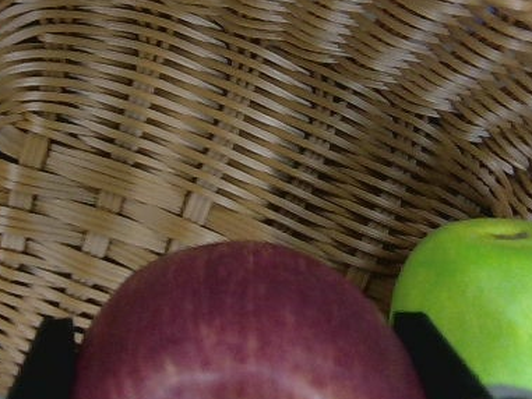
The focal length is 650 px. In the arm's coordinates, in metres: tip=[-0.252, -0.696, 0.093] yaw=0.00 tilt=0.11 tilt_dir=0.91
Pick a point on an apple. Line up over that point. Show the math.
Apple: pixel (228, 341)
Spot straight below the gripper: (231, 342)
Gap right in the picture ≈ -0.006 m
Gap up in the picture ≈ 0.016 m
Picture right, in the arm's axes = (cos(yaw), sin(yaw)) = (cos(0.00), sin(0.00)) = (1.000, 0.000)
Picture up, in the arm's axes = (-sin(yaw), cos(yaw)) = (0.000, 1.000)
Move = gap right · picture right + gap up · picture up = -0.006 · (1.000, 0.000) + 0.016 · (0.000, 1.000) = (-0.006, 0.016) m
Target = tip + move = (-0.252, -0.696) + (-0.006, 0.016) = (-0.258, -0.680) m
Distance to move = √((-0.006)² + 0.016²) = 0.017 m
Lined up before the move (within 0.02 m)? 0.017 < 0.02, so yes
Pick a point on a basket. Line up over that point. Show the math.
Basket: pixel (55, 55)
Spot straight below the gripper: (231, 342)
Gap right in the picture ≈ -0.051 m
Gap up in the picture ≈ 0.077 m
Picture right, in the arm's axes = (cos(yaw), sin(yaw)) = (cos(0.00), sin(0.00)) = (1.000, 0.000)
Picture up, in the arm's axes = (-sin(yaw), cos(yaw)) = (0.000, 1.000)
Move = gap right · picture right + gap up · picture up = -0.051 · (1.000, 0.000) + 0.077 · (0.000, 1.000) = (-0.051, 0.077) m
Target = tip + move = (-0.252, -0.696) + (-0.051, 0.077) = (-0.303, -0.619) m
Distance to move = √((-0.051)² + 0.077²) = 0.092 m
Lined up before the move (within 0.02 m)? 0.092 ≥ 0.02, so no
